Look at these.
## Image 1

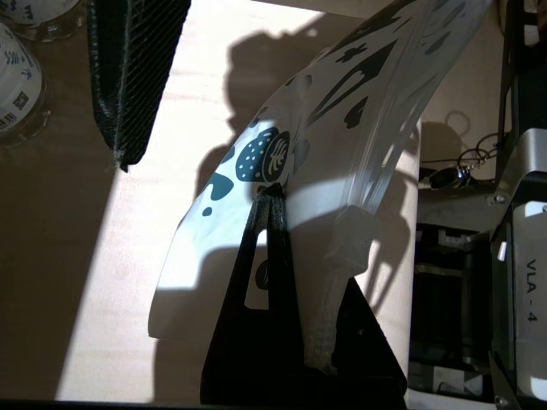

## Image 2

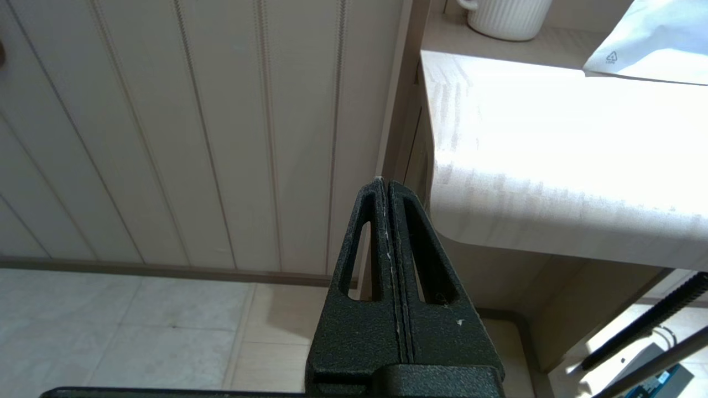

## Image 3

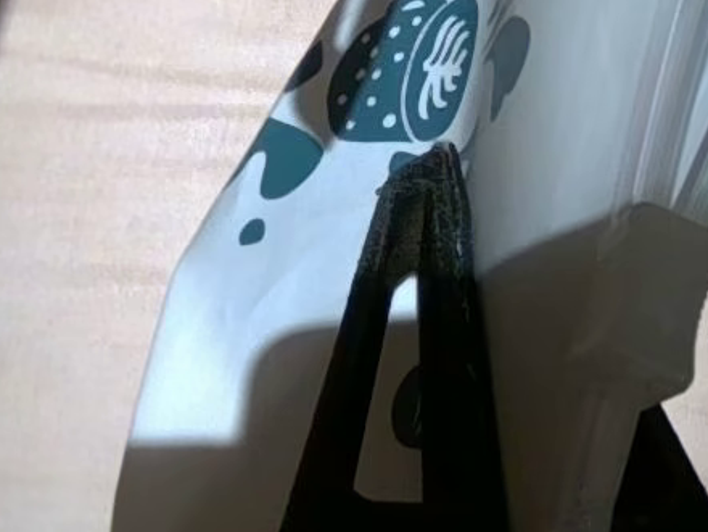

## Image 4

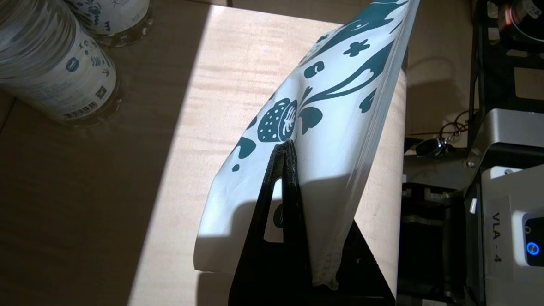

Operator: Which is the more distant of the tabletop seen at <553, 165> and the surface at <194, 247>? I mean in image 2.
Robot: the surface at <194, 247>
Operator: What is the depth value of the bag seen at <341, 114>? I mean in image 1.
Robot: 10.3 cm
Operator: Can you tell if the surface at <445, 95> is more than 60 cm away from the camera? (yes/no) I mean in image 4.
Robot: yes
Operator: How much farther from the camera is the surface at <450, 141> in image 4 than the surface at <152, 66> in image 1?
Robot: 45.7 cm
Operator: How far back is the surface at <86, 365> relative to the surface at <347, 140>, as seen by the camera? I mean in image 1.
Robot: 11.3 cm
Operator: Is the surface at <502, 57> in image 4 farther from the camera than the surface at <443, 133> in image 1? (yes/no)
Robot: no
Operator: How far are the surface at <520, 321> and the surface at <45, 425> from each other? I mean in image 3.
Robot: 16.9 cm
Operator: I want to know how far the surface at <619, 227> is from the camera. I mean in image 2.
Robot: 26.3 cm
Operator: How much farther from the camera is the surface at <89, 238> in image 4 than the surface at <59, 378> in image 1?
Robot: 3.1 cm
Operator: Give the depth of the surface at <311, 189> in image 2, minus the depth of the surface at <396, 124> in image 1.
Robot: 72.8 cm
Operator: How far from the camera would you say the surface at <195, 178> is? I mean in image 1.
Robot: 24.1 cm
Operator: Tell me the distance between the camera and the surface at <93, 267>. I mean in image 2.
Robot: 106.2 cm
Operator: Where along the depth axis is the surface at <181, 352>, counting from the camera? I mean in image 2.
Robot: 93.1 cm
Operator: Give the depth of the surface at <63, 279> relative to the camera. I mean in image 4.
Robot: 22.4 cm
